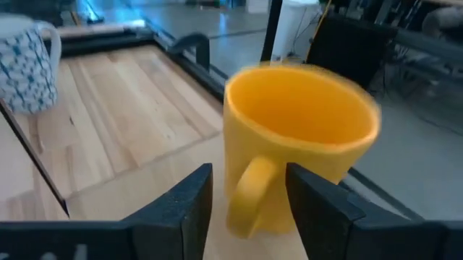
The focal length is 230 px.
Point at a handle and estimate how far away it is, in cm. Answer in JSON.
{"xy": [259, 174], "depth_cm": 10.8}
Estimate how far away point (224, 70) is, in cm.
245.1
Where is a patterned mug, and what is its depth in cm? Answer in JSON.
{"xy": [27, 66], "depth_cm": 28.4}
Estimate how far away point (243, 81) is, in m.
0.157
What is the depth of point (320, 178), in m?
0.086
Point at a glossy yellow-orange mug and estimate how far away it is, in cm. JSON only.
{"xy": [314, 126], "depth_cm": 17.6}
